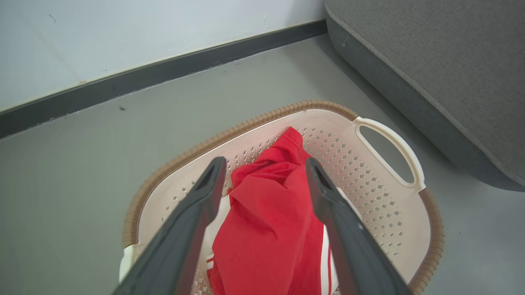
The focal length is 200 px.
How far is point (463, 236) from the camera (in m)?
0.368
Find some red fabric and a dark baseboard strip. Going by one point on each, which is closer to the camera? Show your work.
Red fabric: at (268, 240), depth ≈ 20.4 cm
Dark baseboard strip: at (99, 88), depth ≈ 36.3 cm
Comparison: 20.4 < 36.3
Answer: red fabric
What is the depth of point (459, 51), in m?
0.281
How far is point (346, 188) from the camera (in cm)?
33.1
